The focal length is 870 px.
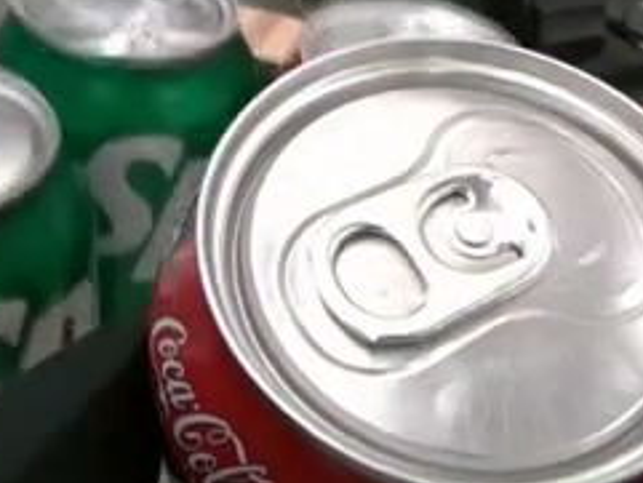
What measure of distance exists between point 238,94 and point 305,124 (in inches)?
4.64

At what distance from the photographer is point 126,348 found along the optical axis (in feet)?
0.305

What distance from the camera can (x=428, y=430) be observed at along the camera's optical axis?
8.1 cm

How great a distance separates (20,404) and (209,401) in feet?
0.057

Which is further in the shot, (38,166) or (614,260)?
(38,166)

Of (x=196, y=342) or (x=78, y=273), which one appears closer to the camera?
(x=196, y=342)

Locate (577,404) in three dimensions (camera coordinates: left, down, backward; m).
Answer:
(-0.025, 0.016, -0.084)

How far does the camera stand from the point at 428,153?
96mm

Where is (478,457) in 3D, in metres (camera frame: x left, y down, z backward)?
(-0.015, 0.020, -0.081)

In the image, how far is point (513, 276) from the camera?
89 mm

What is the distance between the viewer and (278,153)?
0.092 metres

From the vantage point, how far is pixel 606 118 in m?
0.103

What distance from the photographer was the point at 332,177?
0.092 m

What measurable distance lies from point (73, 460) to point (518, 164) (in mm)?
56

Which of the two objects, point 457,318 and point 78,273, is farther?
point 78,273

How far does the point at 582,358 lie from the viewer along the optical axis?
86 millimetres

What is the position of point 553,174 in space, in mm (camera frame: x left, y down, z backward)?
(-27, -8, -98)

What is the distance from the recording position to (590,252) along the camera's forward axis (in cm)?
9.3

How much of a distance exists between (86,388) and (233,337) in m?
0.015

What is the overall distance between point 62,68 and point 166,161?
3.0 cm

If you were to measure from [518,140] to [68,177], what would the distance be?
0.099 metres
